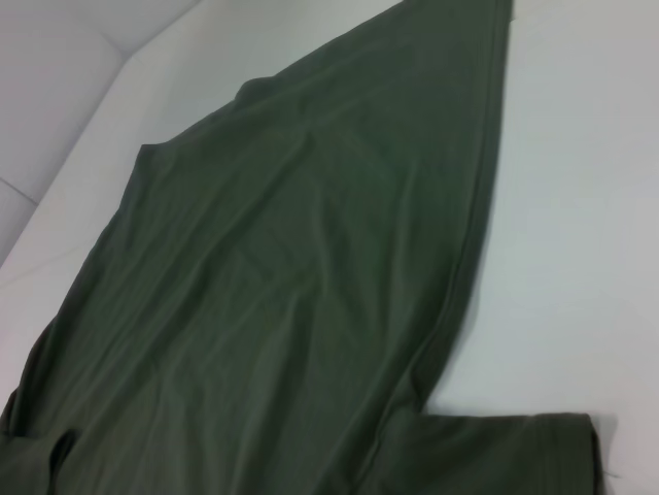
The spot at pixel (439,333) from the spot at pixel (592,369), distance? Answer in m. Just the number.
0.080
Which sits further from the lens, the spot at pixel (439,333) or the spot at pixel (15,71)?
spot at pixel (15,71)
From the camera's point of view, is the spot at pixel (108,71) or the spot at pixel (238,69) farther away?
spot at pixel (108,71)
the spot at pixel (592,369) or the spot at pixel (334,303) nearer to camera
spot at pixel (592,369)
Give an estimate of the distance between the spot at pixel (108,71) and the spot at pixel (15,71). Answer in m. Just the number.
0.193
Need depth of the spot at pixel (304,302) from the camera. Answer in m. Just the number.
0.404
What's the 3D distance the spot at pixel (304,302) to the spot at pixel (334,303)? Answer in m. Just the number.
0.029
